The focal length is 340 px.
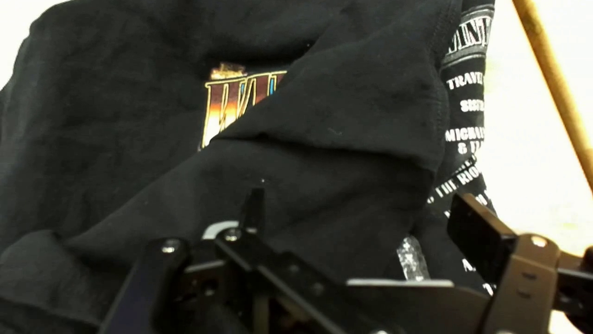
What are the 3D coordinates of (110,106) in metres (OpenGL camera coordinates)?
(-0.115, 0.037, -0.209)

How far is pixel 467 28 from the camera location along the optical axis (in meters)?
0.192

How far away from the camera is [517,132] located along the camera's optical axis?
0.227 m

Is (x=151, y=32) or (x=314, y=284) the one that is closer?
(x=314, y=284)

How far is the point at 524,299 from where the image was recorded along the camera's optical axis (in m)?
0.082

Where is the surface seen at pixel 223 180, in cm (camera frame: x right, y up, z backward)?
(-3.8, -0.7, -17.7)

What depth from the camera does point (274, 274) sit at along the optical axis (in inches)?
3.56

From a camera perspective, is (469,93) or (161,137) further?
(161,137)

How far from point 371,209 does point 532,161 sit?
0.128m

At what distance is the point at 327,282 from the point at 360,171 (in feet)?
0.300

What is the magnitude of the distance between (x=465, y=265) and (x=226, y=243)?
0.445 feet

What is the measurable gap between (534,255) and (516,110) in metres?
0.157

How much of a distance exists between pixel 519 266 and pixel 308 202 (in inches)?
3.72

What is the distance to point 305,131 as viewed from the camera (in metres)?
0.174

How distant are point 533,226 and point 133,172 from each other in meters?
0.253

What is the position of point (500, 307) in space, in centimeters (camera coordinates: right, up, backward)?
(4.6, -3.2, -7.7)

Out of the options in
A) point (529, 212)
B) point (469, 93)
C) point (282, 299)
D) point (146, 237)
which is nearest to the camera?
point (282, 299)

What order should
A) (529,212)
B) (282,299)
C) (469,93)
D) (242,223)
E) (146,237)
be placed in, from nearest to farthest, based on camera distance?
1. (282,299)
2. (242,223)
3. (146,237)
4. (469,93)
5. (529,212)

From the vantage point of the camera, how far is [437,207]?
18.9 cm

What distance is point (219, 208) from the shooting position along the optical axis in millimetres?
173

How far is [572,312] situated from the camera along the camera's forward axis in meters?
0.114

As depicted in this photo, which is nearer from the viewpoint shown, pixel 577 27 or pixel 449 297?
pixel 449 297

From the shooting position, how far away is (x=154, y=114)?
22.0 centimetres
